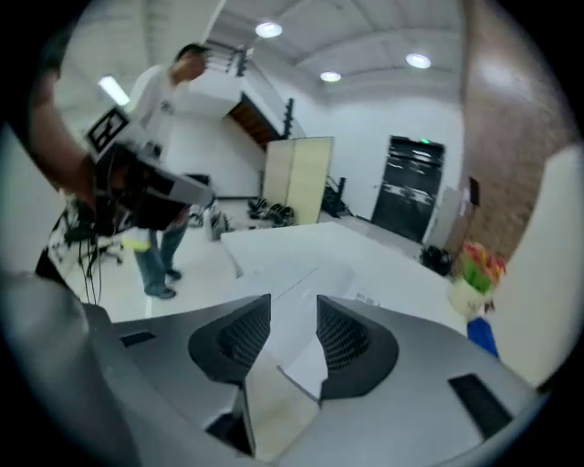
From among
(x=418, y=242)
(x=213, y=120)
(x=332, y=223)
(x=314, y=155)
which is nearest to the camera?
(x=332, y=223)

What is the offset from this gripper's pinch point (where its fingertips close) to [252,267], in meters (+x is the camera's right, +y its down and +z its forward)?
(-0.081, 0.029, 0.186)

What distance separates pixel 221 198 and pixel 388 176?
569.8 centimetres

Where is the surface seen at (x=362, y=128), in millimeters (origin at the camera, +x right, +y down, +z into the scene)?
(2689, -3929, 4188)

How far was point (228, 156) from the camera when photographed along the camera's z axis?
3691mm

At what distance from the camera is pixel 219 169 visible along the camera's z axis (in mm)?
3664

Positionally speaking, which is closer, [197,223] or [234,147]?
[197,223]

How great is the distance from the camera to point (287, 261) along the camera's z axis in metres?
0.341

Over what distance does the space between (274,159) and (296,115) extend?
2957 mm

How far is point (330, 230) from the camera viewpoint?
0.636 meters

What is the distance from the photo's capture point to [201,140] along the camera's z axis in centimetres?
298.4

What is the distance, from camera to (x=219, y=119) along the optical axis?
3.059 meters

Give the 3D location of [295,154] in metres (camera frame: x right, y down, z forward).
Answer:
(0.061, -1.589, 2.645)

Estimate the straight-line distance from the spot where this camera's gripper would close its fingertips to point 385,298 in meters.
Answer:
0.288

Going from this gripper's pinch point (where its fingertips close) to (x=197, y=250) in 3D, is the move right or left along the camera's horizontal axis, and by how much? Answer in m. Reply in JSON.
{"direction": "left", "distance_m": 1.142}

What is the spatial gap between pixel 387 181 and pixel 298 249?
531.9cm

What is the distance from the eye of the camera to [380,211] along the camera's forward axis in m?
4.478

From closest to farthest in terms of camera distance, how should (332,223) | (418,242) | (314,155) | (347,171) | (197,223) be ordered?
(332,223) → (197,223) → (314,155) → (418,242) → (347,171)

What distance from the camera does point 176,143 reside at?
2.589 metres

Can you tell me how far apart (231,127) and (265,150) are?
138.5cm

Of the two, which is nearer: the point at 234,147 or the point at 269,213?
the point at 269,213

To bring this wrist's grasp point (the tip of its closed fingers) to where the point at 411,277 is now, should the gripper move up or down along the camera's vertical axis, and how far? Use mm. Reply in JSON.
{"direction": "down", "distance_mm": 101}

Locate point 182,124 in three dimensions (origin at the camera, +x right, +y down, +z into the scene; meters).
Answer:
(-2.867, -2.794, 2.476)

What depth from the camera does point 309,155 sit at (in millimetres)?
2420

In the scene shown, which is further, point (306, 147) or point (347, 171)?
point (347, 171)

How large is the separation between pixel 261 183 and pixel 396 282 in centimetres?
504.3

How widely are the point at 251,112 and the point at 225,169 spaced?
180.8 cm
